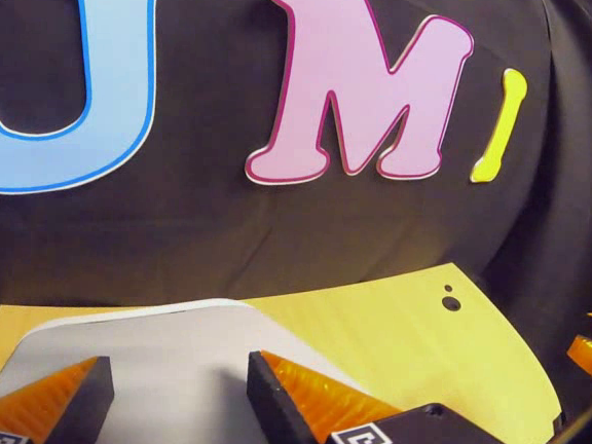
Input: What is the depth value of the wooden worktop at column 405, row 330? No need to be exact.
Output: Somewhere near 66 centimeters.
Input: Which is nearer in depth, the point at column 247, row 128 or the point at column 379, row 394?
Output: I'd say the point at column 247, row 128.
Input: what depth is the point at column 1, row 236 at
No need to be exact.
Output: Depth: 30 centimeters.
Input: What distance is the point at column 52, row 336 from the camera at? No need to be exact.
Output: Maybe 18 centimeters.
